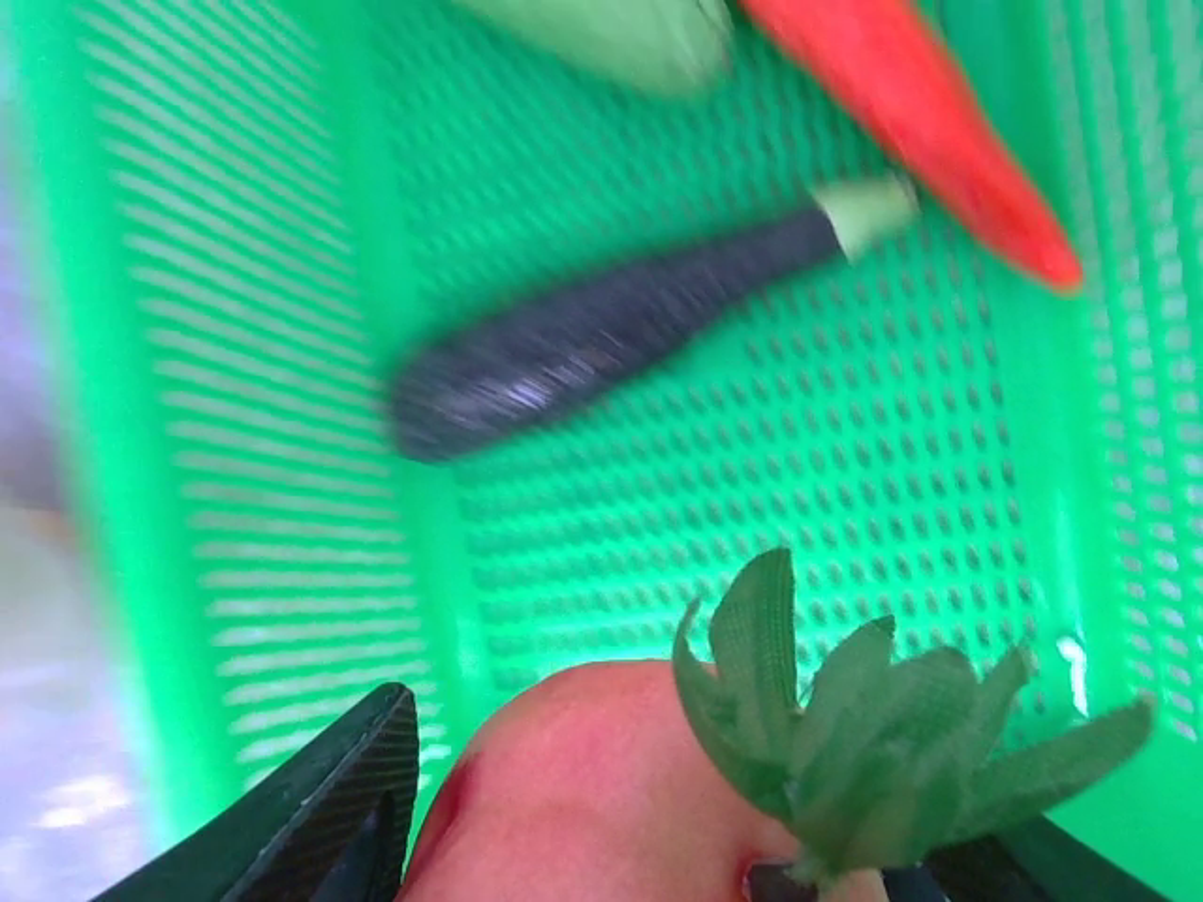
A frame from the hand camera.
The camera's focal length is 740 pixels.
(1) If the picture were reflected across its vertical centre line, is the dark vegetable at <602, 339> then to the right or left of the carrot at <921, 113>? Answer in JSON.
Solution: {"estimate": "right"}
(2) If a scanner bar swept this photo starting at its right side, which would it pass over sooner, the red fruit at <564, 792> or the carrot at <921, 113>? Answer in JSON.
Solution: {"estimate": "the carrot"}
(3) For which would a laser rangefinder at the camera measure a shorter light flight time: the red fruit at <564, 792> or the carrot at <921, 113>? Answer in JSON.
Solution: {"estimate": "the red fruit"}
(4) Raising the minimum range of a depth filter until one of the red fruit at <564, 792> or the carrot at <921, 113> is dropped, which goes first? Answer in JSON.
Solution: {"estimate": "the red fruit"}
